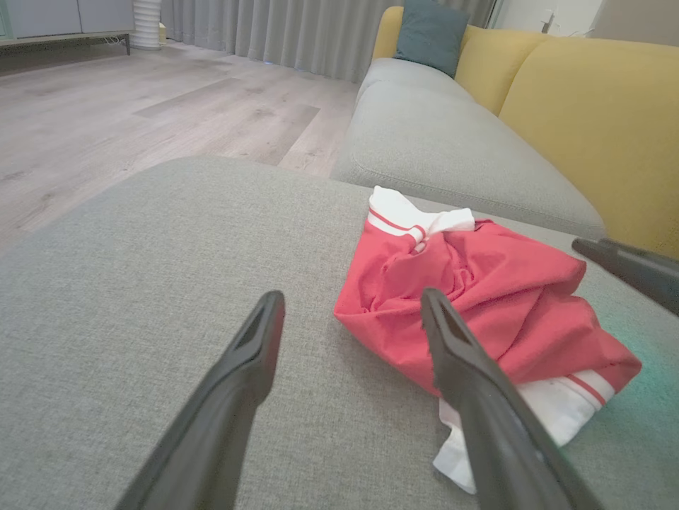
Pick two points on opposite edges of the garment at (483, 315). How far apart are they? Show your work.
Real size ≈ 19.6 cm
Edge pixels: (354, 257), (628, 381)
Size in the image = √((628 - 354)² + (381 - 257)²) = 301 px
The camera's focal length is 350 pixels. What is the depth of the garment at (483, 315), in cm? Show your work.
Depth = focal length · real size / size in the image = 350 · 19.6 / 301 = 22.8 cm
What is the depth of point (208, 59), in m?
2.85
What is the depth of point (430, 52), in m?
2.36
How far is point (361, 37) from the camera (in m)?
3.19
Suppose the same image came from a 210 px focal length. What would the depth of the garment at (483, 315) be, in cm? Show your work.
Depth = focal length · real size / size in the image = 210 · 19.6 / 301 = 13.7 cm
